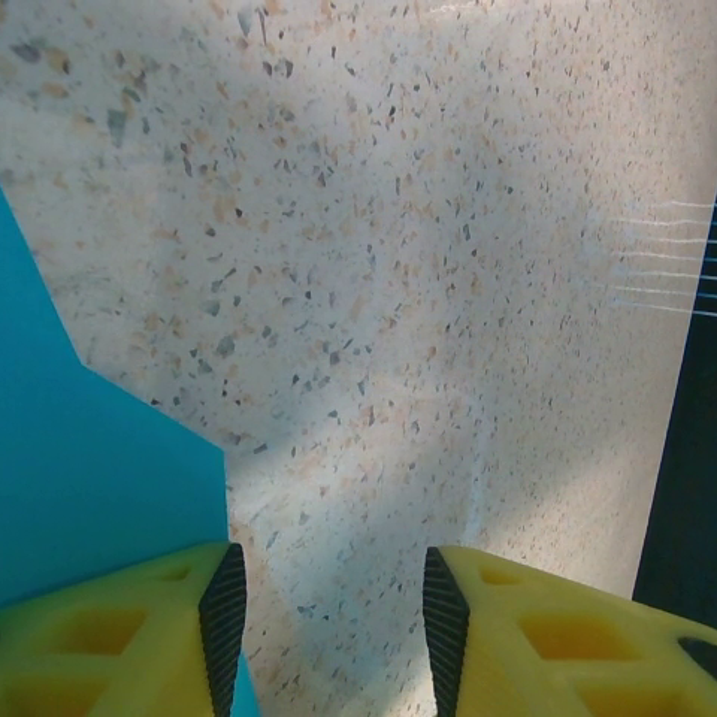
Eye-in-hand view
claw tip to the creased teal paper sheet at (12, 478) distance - 2.0 in.
